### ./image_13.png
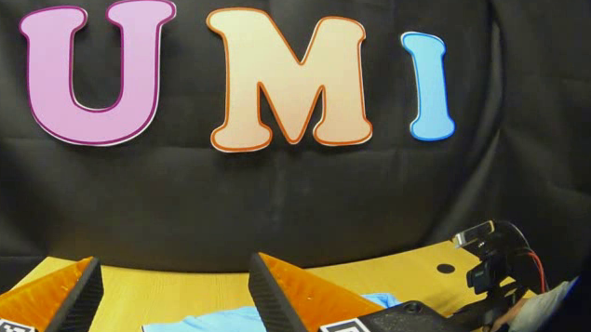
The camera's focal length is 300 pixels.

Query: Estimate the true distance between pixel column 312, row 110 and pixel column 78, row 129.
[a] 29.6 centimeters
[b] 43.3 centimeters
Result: [b] 43.3 centimeters
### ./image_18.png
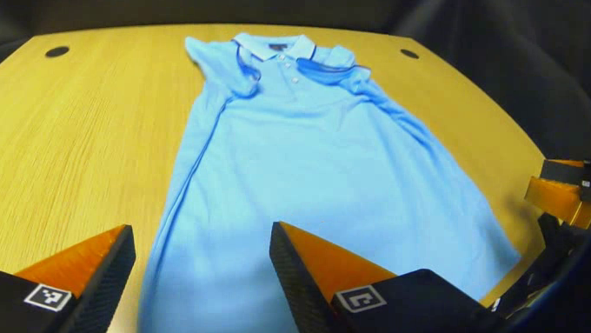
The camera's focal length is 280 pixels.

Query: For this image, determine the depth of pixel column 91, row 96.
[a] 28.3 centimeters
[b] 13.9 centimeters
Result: [a] 28.3 centimeters
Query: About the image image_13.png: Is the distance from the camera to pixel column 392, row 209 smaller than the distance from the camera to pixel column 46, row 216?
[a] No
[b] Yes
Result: [a] No
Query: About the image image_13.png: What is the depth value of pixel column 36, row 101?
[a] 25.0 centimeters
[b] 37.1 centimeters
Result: [b] 37.1 centimeters
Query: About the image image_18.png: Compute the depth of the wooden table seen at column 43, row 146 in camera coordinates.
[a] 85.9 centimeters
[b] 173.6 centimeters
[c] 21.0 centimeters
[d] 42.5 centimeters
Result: [c] 21.0 centimeters
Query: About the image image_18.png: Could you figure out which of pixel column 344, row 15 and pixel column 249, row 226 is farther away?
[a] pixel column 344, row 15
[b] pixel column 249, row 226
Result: [a] pixel column 344, row 15
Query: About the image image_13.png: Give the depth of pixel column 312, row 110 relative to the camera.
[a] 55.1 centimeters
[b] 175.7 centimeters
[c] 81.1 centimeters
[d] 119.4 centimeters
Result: [a] 55.1 centimeters
